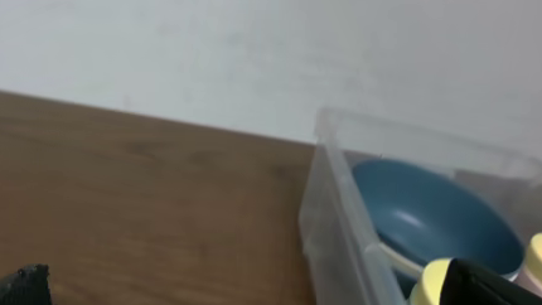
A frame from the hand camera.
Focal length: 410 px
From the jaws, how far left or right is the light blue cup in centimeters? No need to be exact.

The arm's lateral step to align the jaws with the light blue cup is 21 cm to the right.

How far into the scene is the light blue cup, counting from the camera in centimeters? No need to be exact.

The picture puts the light blue cup at a depth of 44 cm.

